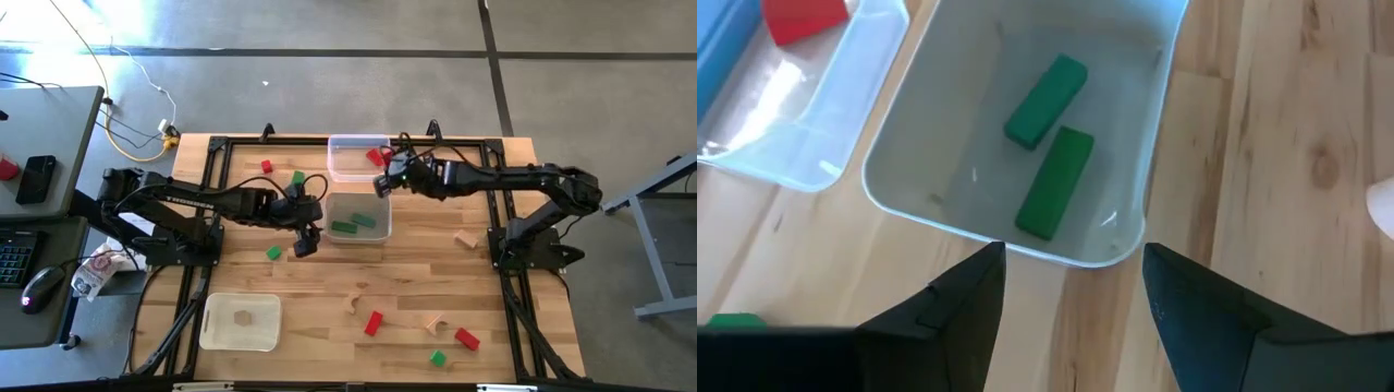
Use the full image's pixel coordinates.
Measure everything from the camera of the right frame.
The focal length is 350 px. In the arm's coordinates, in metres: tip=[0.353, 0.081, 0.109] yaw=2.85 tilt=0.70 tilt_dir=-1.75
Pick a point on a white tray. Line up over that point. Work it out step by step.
White tray: at (904, 197)
Where the gripper would land: (1083, 293)
Error right in the image ≈ -0.100 m
Error up in the image ≈ 0.051 m
Image right, in the arm's axes = (cos(yaw), sin(yaw)) = (cos(2.85), sin(2.85)) = (-0.958, 0.287)
Image up, in the arm's axes = (-sin(yaw), cos(yaw)) = (-0.287, -0.958)
Move = error right × image right + error up × image up = -0.100 × (-0.958, 0.287) + 0.051 × (-0.287, -0.958) = (0.081, -0.078) m
Goal = tip + move = (0.353, 0.081) + (0.081, -0.078) = (0.434, 0.003) m
Distance to move = √(0.081² + (-0.078)²) = 0.112 m
Lined up before the move (within 0.02 m)? 0.112 ≥ 0.02, so no
